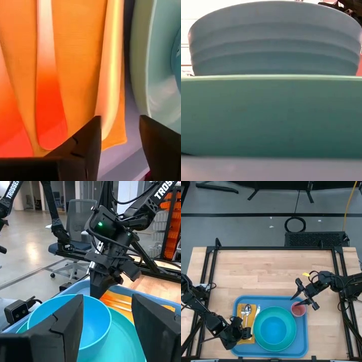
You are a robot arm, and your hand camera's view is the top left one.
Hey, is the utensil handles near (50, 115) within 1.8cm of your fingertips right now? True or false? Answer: false
